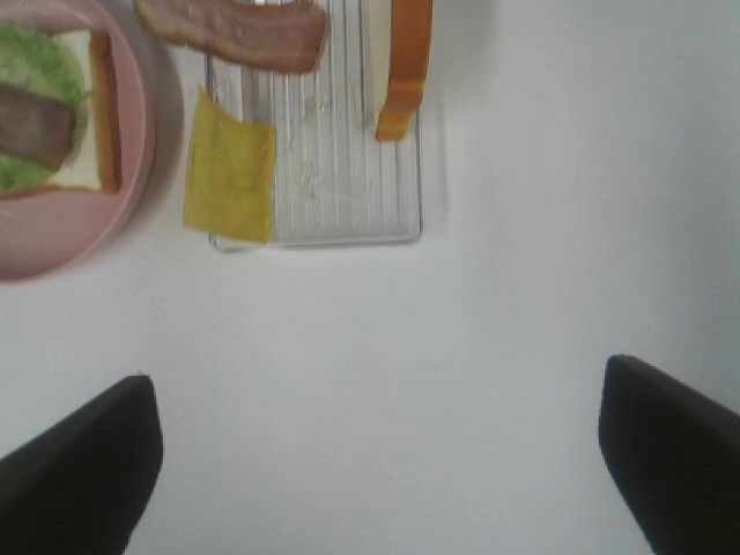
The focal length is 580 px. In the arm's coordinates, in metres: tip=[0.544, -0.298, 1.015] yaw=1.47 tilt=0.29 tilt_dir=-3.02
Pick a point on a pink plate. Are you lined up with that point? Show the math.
Pink plate: pixel (50, 230)
Where the gripper would land: (387, 269)
Offset right in the image ≈ -0.245 m
Offset up in the image ≈ 0.025 m
Image right, in the arm's axes = (cos(yaw), sin(yaw)) = (cos(1.47), sin(1.47)) = (0.101, 0.995)
Image up, in the arm's axes = (-sin(yaw), cos(yaw)) = (-0.995, 0.101)
Move = offset right · image right + offset up · image up = -0.245 · (0.101, 0.995) + 0.025 · (-0.995, 0.101) = (-0.050, -0.241) m
New position = tip + move = (0.544, -0.298) + (-0.050, -0.241) = (0.494, -0.539) m
Length of the move = √((-0.050)² + (-0.241)²) = 0.246 m
Lined up (within 0.02 m)? 0.246 ≥ 0.02, so no
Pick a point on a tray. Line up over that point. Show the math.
Tray: pixel (345, 187)
Where the gripper would land: (387, 269)
Offset right in the image ≈ -0.030 m
Offset up in the image ≈ 0.056 m
Image right, in the arm's axes = (cos(yaw), sin(yaw)) = (cos(1.47), sin(1.47)) = (0.101, 0.995)
Image up, in the arm's axes = (-sin(yaw), cos(yaw)) = (-0.995, 0.101)
Move = offset right · image right + offset up · image up = -0.030 · (0.101, 0.995) + 0.056 · (-0.995, 0.101) = (-0.059, -0.024) m
New position = tip + move = (0.544, -0.298) + (-0.059, -0.024) = (0.485, -0.322) m
Length of the move = √((-0.059)² + (-0.024)²) = 0.064 m
Lined up before moving (within 0.02 m)? 0.064 ≥ 0.02, so no
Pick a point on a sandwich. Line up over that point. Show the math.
Sandwich: pixel (58, 86)
Where the gripper would land: (387, 269)
Offset right in the image ≈ -0.222 m
Offset up in the image ≈ 0.123 m
Image right, in the arm's axes = (cos(yaw), sin(yaw)) = (cos(1.47), sin(1.47)) = (0.101, 0.995)
Image up, in the arm's axes = (-sin(yaw), cos(yaw)) = (-0.995, 0.101)
Move = offset right · image right + offset up · image up = -0.222 · (0.101, 0.995) + 0.123 · (-0.995, 0.101) = (-0.145, -0.208) m
New position = tip + move = (0.544, -0.298) + (-0.145, -0.208) = (0.399, -0.506) m
Length of the move = √((-0.145)² + (-0.208)²) = 0.254 m
Lined up before moving (within 0.02 m)? 0.254 ≥ 0.02, so no
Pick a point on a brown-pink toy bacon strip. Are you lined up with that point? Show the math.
Brown-pink toy bacon strip: pixel (263, 37)
Where the gripper would land: (387, 269)
Offset right in the image ≈ -0.085 m
Offset up in the image ≈ 0.157 m
Image right, in the arm's axes = (cos(yaw), sin(yaw)) = (cos(1.47), sin(1.47)) = (0.101, 0.995)
Image up, in the arm's axes = (-sin(yaw), cos(yaw)) = (-0.995, 0.101)
Move = offset right · image right + offset up · image up = -0.085 · (0.101, 0.995) + 0.157 · (-0.995, 0.101) = (-0.165, -0.069) m
New position = tip + move = (0.544, -0.298) + (-0.165, -0.069) = (0.379, -0.367) m
Length of the move = √((-0.165)² + (-0.069)²) = 0.179 m
Lined up (within 0.02 m)? 0.179 ≥ 0.02, so no
